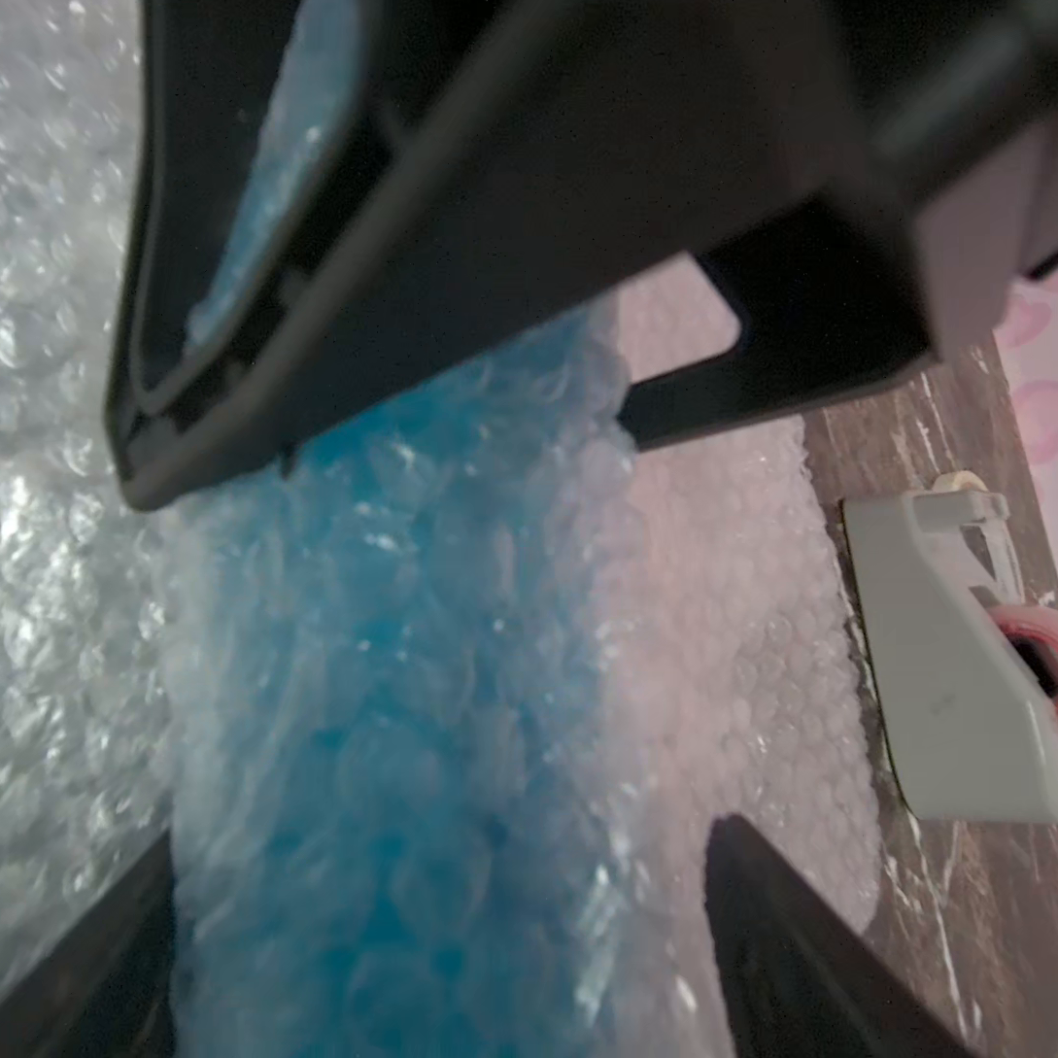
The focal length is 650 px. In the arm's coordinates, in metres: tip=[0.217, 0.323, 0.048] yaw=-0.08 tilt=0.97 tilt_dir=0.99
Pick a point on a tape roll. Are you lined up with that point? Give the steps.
Tape roll: at (1047, 636)
Spot straight below the gripper: (341, 820)
Error right in the picture: about 0.249 m
Error up in the picture: about 0.046 m
Picture right, in the arm's axes = (cos(yaw), sin(yaw)) = (cos(-0.08), sin(-0.08)) = (0.997, -0.080)
Picture up, in the arm's axes = (-sin(yaw), cos(yaw)) = (0.080, 0.997)
Move = error right * picture right + error up * picture up = 0.249 * (0.997, -0.080) + 0.046 * (0.080, 0.997) = (0.252, 0.026) m
Target = tip + move = (0.217, 0.323) + (0.252, 0.026) = (0.469, 0.349) m
Length of the move = sqrt(0.252^2 + 0.026^2) = 0.253 m
Lined up (within 0.02 m)? 0.253 >= 0.02, so no
